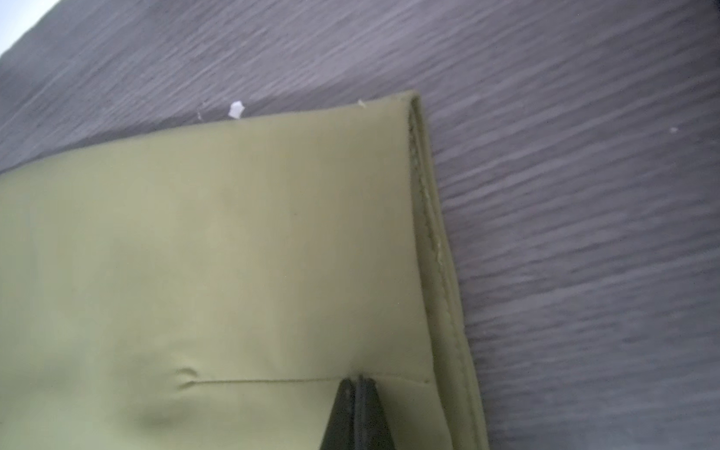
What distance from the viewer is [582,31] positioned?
85 mm

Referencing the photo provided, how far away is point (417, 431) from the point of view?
0.090m

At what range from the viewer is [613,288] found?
0.080 metres

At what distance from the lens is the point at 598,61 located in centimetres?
8.3

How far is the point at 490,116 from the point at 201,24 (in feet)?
0.428

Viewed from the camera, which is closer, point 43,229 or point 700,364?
point 700,364

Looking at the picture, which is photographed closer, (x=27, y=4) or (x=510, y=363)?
(x=510, y=363)

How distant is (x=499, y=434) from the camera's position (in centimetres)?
8.8

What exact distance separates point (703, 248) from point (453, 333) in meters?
0.066

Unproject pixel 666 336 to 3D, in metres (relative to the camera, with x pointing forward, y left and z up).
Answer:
(0.076, -0.080, -0.027)

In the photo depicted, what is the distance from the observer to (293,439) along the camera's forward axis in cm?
10.0

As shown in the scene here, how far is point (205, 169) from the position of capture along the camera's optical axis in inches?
4.39

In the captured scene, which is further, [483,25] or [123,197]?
[123,197]

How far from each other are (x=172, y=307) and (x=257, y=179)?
0.055m

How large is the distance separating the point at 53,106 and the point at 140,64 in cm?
7.2

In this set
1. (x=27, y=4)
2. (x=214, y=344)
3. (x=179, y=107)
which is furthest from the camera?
(x=27, y=4)

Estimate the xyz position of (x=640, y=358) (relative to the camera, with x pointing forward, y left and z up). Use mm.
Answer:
(77, -74, -33)

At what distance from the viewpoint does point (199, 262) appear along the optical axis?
0.353ft

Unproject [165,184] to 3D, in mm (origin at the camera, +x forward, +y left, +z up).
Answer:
(116, 78, 15)

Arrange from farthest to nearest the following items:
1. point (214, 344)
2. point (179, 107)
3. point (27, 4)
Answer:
point (27, 4)
point (179, 107)
point (214, 344)

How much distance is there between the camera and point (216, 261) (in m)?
0.106

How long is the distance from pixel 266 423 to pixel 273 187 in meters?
0.078
